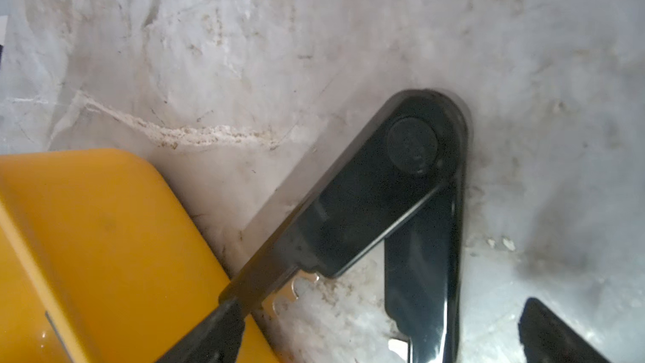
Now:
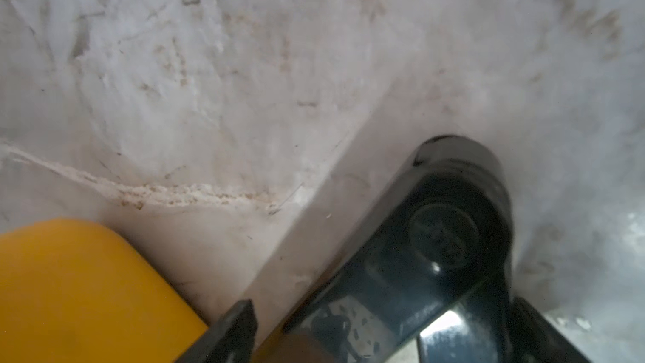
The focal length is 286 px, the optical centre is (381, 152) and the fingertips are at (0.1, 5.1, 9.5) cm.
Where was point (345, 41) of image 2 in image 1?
[334, 7]
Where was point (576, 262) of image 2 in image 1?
[501, 186]
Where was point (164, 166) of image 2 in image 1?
[197, 111]
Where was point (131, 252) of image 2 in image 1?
[163, 182]
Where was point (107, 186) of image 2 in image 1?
[153, 130]
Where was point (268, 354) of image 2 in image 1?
[258, 265]
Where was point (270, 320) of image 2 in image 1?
[260, 243]
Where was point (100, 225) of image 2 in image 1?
[143, 160]
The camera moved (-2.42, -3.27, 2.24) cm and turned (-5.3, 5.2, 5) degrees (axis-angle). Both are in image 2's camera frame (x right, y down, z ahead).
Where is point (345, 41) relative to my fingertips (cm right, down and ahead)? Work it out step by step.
Same point in image 1: (334, 7)
Lens distortion: small
Corrected for the turn = (334, 7) rotated by (5.3, -5.2, -5) degrees = (289, -25)
Parallax in y = -25 - 41 = -66 px
Pixels from centre = -25 - 152 = -177 px
Depth = (focal length · move down - pixels from centre · move ahead) / parallax = (286 · (-3.27) - (-177) · 2.24) / (-66) = (-935.22 - (-396.48)) / (-66) = -538.74 / (-66) = 8.2 cm
Right of the camera ≈ -1.0 cm
Down from the camera ≈ -3.0 cm
Offset = (right, down, depth) - fingertips = (-1.0, -3.0, 8.2) - (0.1, 5.1, 9.5) = (-1.1, -8.1, -1.3) cm
Between the fingers? no
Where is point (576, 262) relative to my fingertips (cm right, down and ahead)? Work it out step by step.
Same point in image 1: (501, 186)
Lens distortion: small
Corrected for the turn = (501, 186) rotated by (5.3, -5.2, -5) degrees = (472, 150)
Parallax in y = 150 - 262 = -112 px
Pixels from centre = 150 - 152 = -2 px
Depth = (focal length · move down - pixels from centre · move ahead) / parallax = (286 · (-3.27) - (-2) · 2.24) / (-112) = (-935.22 - (-4.48)) / (-112) = -930.74 / (-112) = 8.3 cm
Right of the camera ≈ 5.7 cm
Down from the camera ≈ 3.0 cm
Offset = (right, down, depth) - fingertips = (5.7, 3.0, 8.3) - (0.1, 5.1, 9.5) = (5.6, -2.1, -1.2) cm
Between the fingers? no
